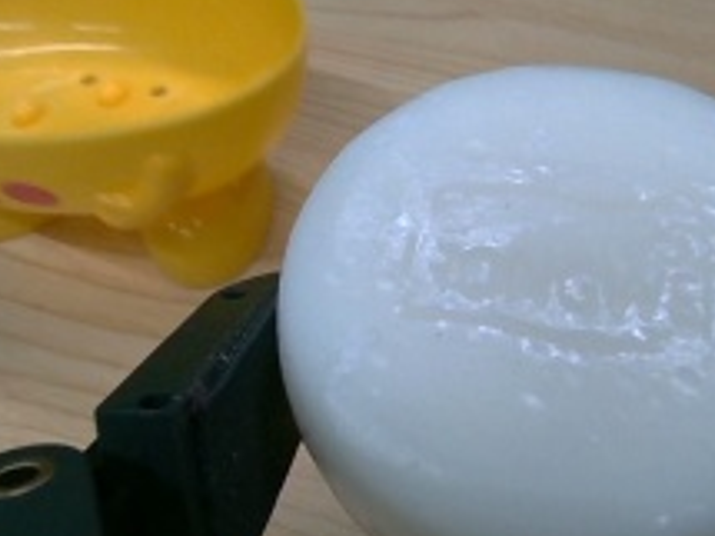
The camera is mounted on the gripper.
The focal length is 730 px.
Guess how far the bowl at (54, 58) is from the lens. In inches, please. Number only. 7.9
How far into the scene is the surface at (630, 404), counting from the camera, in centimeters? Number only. 6.4
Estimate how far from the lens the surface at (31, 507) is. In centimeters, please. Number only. 6.5
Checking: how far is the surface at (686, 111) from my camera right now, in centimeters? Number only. 7.8
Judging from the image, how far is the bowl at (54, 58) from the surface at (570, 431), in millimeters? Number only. 180
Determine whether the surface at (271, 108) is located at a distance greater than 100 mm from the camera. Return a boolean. True
